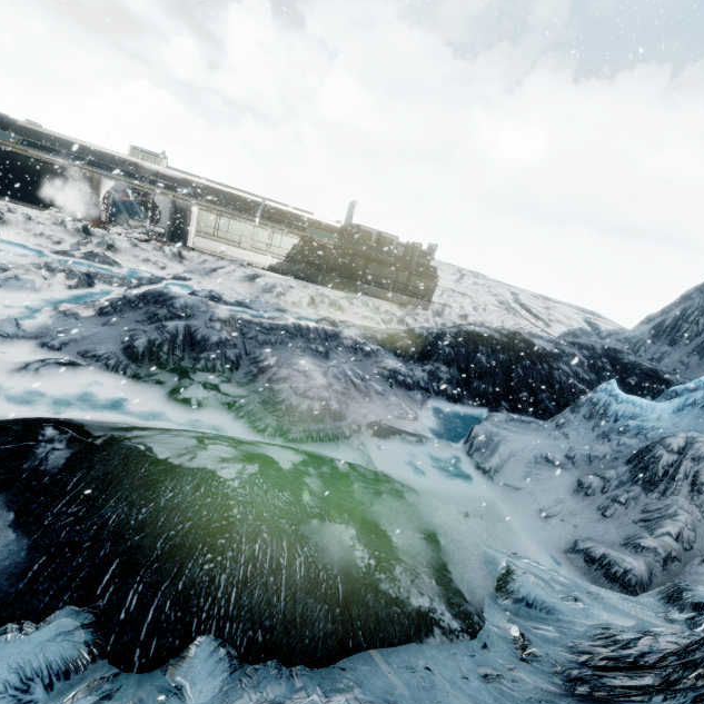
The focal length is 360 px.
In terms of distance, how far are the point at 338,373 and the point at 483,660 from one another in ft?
26.7

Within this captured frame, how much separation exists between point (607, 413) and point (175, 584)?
11333 mm

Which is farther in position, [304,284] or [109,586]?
[304,284]

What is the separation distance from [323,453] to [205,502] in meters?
3.92

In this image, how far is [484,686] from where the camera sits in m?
3.82

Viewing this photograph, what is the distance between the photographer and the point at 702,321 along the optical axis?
24.6 meters

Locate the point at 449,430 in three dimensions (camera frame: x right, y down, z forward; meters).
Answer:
(3.30, 2.66, 11.98)

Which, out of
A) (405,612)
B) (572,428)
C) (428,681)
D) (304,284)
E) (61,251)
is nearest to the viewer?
(428,681)

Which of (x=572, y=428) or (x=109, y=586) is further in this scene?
(x=572, y=428)

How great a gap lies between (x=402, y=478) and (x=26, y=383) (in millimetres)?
8515

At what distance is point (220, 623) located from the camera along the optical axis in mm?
3806

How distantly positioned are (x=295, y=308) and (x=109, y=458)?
53.0 ft

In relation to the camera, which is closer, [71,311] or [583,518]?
[583,518]

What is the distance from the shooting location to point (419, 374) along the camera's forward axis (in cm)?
1485

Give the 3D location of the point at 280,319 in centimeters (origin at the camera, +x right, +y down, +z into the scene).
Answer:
(-260, -118, 1299)

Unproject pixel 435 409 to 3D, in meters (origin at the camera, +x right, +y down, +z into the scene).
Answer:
(3.08, 2.13, 13.12)

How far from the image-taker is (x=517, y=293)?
179ft

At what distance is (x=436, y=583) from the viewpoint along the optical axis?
5315mm

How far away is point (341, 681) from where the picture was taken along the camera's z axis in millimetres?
3706

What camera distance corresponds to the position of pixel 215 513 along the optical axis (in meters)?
4.54

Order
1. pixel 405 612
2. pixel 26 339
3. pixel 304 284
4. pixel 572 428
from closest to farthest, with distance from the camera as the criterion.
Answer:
1. pixel 405 612
2. pixel 26 339
3. pixel 572 428
4. pixel 304 284

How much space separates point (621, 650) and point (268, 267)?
1000 inches

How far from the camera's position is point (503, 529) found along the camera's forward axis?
298 inches
